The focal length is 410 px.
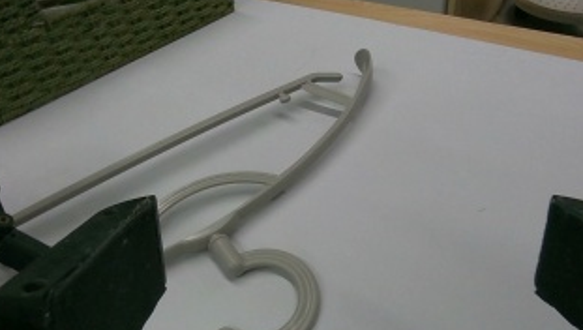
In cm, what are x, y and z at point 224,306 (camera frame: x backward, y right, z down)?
(-22.1, -3.6, 7.7)

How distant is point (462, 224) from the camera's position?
0.240 meters

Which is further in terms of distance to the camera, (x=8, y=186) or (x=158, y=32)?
(x=158, y=32)

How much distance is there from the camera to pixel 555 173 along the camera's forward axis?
261 millimetres

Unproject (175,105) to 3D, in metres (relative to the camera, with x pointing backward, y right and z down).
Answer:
(-0.392, -0.108, -0.055)

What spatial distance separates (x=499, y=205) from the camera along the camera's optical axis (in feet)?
0.811

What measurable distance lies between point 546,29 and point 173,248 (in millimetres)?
1890

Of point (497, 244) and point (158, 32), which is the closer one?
point (497, 244)

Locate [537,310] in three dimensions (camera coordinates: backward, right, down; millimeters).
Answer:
(-193, 123, 73)

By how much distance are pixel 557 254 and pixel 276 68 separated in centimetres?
36.3

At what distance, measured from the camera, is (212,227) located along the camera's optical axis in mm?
256

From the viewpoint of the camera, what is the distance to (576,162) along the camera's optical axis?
266 millimetres

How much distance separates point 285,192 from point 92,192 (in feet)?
0.487

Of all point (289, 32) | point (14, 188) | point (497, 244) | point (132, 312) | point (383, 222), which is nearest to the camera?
point (132, 312)

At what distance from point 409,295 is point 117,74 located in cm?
39.3

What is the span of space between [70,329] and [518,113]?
33.7 centimetres

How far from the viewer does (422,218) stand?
0.248m

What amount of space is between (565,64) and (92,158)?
0.419 metres

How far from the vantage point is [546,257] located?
91 millimetres

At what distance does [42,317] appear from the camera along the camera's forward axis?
57 millimetres

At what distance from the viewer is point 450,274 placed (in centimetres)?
21.6

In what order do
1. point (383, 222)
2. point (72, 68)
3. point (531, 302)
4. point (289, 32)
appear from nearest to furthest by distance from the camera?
point (531, 302) → point (383, 222) → point (72, 68) → point (289, 32)

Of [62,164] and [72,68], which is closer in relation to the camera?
[62,164]
